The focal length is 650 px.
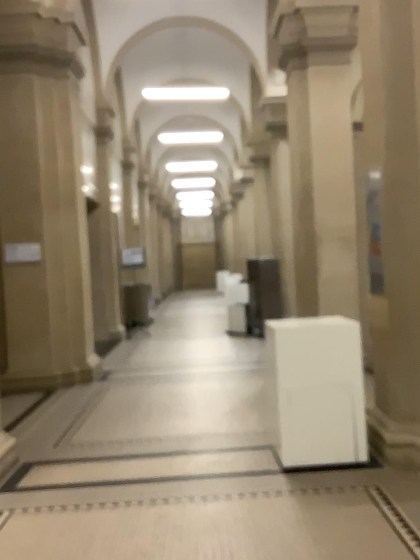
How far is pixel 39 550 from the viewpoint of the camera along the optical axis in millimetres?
3426

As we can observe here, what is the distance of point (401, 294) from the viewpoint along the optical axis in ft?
14.7

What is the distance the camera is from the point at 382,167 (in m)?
4.52

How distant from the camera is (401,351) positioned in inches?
179

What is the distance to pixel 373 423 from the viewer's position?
15.4ft

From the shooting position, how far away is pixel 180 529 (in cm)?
359

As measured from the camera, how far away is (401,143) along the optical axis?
14.6ft

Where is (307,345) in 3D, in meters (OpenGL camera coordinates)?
(0.67, -0.45, -4.48)

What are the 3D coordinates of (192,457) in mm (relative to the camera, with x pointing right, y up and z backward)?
(-125, -1313, -4834)

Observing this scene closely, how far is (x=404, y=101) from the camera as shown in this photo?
4.45 meters

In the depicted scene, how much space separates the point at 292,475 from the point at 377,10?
3.28 m

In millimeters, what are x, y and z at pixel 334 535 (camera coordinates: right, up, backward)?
(654, -1339, -3395)

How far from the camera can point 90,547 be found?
343 centimetres
